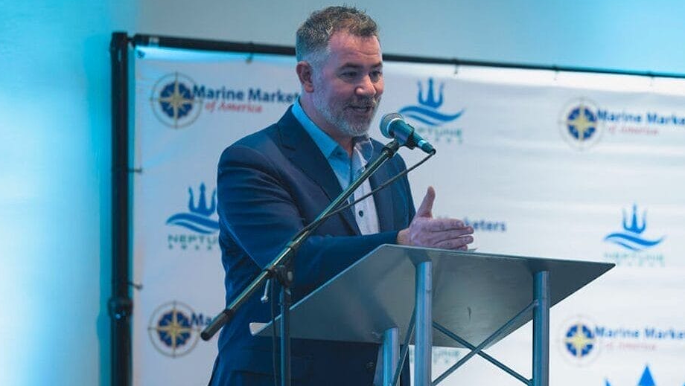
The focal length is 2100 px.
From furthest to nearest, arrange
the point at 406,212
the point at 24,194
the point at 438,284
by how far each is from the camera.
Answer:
the point at 24,194
the point at 406,212
the point at 438,284

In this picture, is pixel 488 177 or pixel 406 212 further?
pixel 488 177

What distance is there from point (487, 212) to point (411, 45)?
39.2 inches

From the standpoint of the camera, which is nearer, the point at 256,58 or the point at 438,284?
the point at 438,284

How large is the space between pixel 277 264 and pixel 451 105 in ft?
19.0

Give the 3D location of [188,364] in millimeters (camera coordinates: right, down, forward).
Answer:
(-686, 764, 9364)

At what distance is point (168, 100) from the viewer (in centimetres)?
952

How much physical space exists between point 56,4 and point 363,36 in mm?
3658

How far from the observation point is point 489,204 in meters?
10.2

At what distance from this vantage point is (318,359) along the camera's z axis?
18.1 feet

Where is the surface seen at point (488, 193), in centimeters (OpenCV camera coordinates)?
(71, 0, 1022)

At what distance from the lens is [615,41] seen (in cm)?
1114

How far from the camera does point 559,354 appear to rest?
10218mm

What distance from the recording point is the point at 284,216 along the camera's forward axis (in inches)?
217

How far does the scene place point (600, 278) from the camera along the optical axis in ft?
34.1

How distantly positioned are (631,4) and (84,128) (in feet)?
11.0

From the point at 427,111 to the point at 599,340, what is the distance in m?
1.40

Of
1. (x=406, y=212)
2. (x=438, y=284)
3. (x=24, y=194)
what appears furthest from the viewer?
(x=24, y=194)

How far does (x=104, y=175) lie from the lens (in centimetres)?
945

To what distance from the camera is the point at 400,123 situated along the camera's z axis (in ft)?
17.1

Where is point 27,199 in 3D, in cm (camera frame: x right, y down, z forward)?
(-137, 3, 912)

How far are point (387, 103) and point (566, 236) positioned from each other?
3.69ft

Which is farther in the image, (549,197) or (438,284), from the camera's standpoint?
(549,197)
